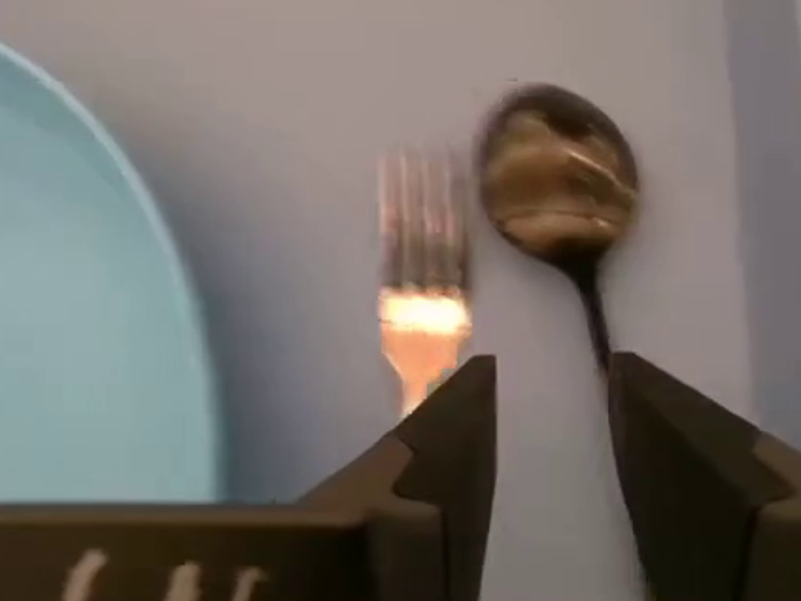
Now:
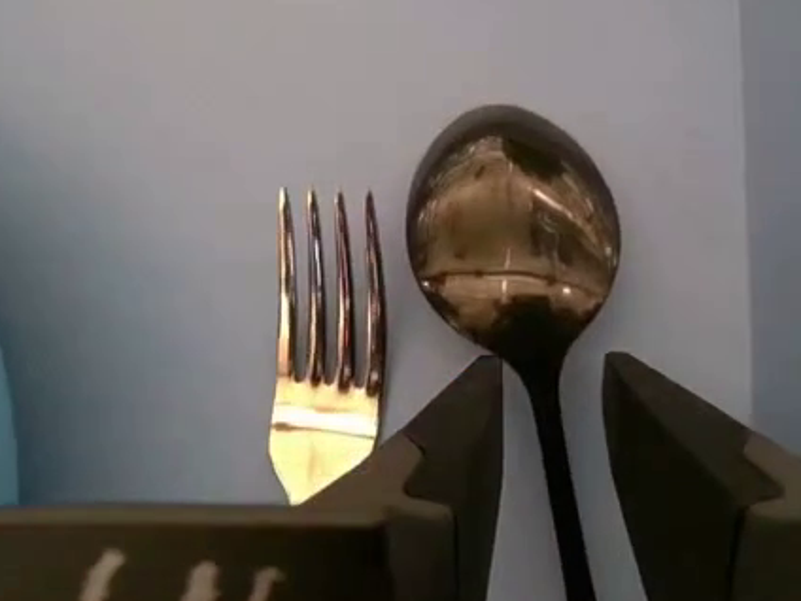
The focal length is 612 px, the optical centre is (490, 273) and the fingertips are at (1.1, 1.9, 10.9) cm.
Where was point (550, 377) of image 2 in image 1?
[590, 276]
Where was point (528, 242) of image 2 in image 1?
[568, 190]
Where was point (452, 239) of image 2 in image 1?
[510, 189]
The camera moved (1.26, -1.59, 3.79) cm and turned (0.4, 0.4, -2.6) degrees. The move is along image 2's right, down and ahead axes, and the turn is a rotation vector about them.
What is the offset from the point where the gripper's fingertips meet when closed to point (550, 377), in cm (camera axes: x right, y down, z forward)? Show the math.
Same point in image 1: (590, 276)
Lens distortion: small
Corrected for the turn = (590, 276) rotated by (-0.4, -0.4, 2.6) degrees = (585, 285)
Shift in y = 285 - 377 = -92 px
Pixels from centre = 285 - 273 = 12 px
Depth = (focal length · move down - pixels from centre · move ahead) / shift = (612 · (-1.59) - 12 · 3.79) / (-92) = (-973.08 - 45.48) / (-92) = -1018.56 / (-92) = 11.1 cm
Right of the camera = (x - centre x) · depth / focal length = (550 - 490) · 11.1 / 612 = 1.1 cm
Down from the camera = (y - centre y) · depth / focal length = (377 - 273) · 11.1 / 612 = 1.9 cm
Offset = (right, down, depth) - fingertips = (1.1, 1.9, 11.1) - (1.1, 1.9, 10.9) = (0.0, 0.0, 0.2) cm
Would closing now pinch that exact spot? yes
